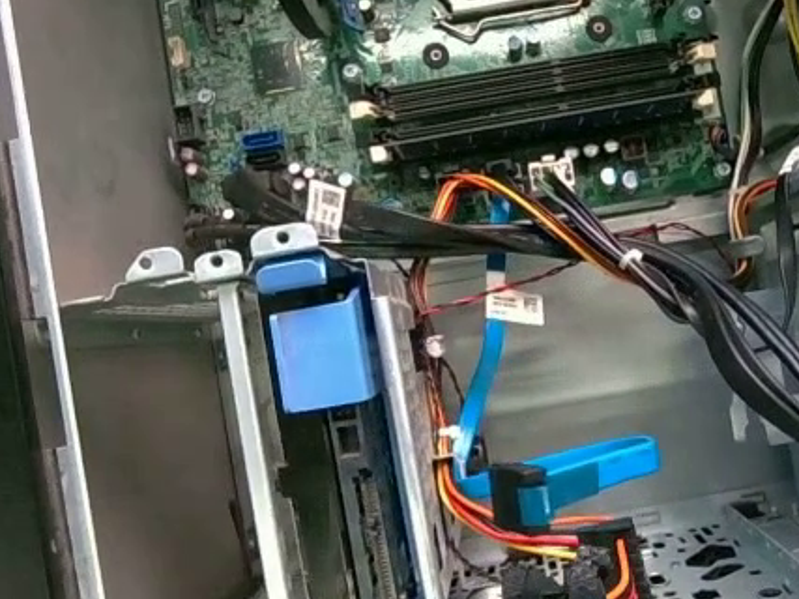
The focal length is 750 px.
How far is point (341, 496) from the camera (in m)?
0.196
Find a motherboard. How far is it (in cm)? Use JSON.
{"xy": [393, 19], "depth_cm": 33.3}
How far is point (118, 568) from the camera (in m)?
0.224
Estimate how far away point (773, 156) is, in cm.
34.2
